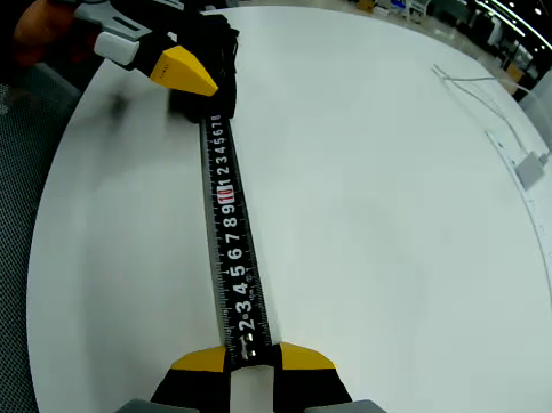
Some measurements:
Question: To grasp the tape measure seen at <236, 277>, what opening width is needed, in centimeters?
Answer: I'd estimate 2.5 cm.

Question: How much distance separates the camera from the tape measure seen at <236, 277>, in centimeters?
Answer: 12.4 cm, roughly.

